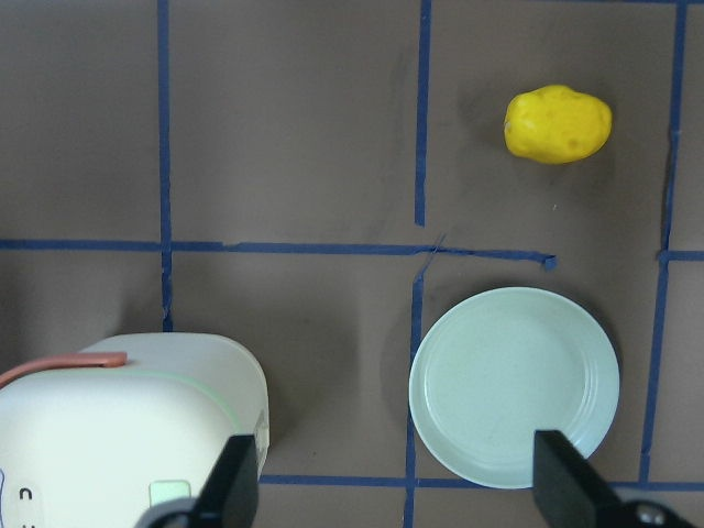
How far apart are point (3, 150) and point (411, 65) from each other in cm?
39.7

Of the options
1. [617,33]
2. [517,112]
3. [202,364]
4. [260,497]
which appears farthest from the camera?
[260,497]

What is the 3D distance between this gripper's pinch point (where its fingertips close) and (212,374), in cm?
25.4

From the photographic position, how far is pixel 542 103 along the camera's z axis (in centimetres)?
43.1

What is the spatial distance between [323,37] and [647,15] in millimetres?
301

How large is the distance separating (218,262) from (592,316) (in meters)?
0.371

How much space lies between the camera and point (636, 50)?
47.5 centimetres

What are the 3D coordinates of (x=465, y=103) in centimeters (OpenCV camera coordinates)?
(10.6, -15.3, 48.1)

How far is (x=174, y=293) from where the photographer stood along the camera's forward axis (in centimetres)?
50.0

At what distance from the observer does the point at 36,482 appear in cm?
32.8

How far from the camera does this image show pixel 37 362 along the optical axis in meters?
0.365

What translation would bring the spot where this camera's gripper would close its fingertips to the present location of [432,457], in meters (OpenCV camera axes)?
(0.068, 0.136, 0.358)

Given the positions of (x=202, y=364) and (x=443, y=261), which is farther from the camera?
(x=443, y=261)

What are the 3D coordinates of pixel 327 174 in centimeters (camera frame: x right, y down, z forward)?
(-2.5, -8.8, 48.8)

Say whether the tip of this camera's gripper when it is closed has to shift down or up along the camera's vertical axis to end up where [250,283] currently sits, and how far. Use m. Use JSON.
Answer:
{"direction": "up", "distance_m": 0.041}

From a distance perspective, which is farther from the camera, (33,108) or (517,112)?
(33,108)

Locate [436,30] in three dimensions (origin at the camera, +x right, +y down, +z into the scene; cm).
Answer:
(7.7, -21.9, 47.4)

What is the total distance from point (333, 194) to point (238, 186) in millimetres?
92

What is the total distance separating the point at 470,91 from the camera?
0.480 metres

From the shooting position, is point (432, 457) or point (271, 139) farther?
point (432, 457)

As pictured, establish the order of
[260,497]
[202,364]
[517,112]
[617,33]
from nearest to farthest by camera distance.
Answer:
1. [202,364]
2. [517,112]
3. [617,33]
4. [260,497]

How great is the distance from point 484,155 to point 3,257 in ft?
1.563

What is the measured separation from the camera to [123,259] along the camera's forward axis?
0.497 m

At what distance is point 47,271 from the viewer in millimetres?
498

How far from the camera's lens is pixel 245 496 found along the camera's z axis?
5.25 inches

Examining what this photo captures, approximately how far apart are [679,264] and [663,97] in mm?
161

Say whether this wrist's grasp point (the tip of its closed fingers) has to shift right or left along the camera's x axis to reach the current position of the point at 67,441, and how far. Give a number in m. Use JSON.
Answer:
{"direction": "left", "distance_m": 0.196}
